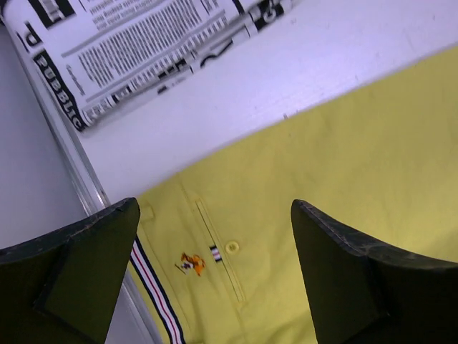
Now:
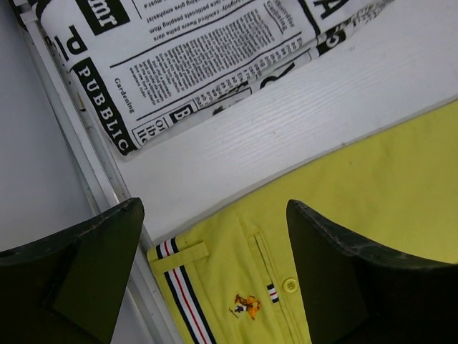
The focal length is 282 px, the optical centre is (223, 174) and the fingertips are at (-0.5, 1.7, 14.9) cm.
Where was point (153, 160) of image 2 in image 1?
[108, 136]
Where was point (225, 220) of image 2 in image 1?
[169, 187]
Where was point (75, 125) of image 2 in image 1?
[49, 108]
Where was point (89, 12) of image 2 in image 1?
[40, 9]
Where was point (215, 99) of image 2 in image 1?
[152, 80]
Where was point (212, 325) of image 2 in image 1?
[160, 277]
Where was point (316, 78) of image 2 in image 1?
[257, 53]
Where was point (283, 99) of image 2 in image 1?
[224, 76]
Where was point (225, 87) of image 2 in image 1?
[158, 67]
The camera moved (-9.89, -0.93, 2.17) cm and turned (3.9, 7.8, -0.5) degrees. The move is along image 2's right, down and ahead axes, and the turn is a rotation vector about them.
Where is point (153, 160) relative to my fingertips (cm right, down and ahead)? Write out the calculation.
In image 1: (108, 136)
Lens distortion: small
Corrected for the turn = (108, 136) rotated by (-3.9, -7.8, 0.5) degrees = (62, 152)
Shift in x = 62 − 153 = -91 px
Pixels from centre = 62 − 223 = -161 px
Depth = (focal length × move right − pixels from centre × move ahead) / shift = (282 × (-9.89) − (-161) × 2.17) / (-91) = (-2788.98 − (-349.37)) / (-91) = -2439.61 / (-91) = 26.8 cm
Right of the camera = (x − centre x) × depth / focal length = (153 − 223) × 26.8 / 282 = -6.7 cm
Down from the camera = (y − centre y) × depth / focal length = (160 − 174) × 26.8 / 282 = -1.3 cm
From the fingertips = (right, down, depth) − fingertips = (-6.7, -1.3, 26.8) − (-0.5, 1.7, 14.9) = (-6.2, -3.0, 11.9) cm
Would closing now pinch that exact spot? no
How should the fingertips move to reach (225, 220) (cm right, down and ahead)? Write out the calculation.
In image 1: (169, 187)
Lens distortion: small
Corrected for the turn = (169, 187) rotated by (-3.9, -7.8, 0.5) degrees = (127, 207)
Shift in x = 127 − 225 = -98 px
Pixels from centre = 127 − 223 = -96 px
Depth = (focal length × move right − pixels from centre × move ahead) / shift = (282 × (-9.89) − (-96) × 2.17) / (-98) = (-2788.98 − (-208.32)) / (-98) = -2580.66 / (-98) = 26.3 cm
Right of the camera = (x − centre x) × depth / focal length = (225 − 223) × 26.3 / 282 = 0.2 cm
Down from the camera = (y − centre y) × depth / focal length = (220 − 174) × 26.3 / 282 = 4.3 cm
From the fingertips = (right, down, depth) − fingertips = (0.2, 4.3, 26.3) − (-0.5, 1.7, 14.9) = (0.7, 2.6, 11.4) cm
Would closing now pinch that exact spot? no
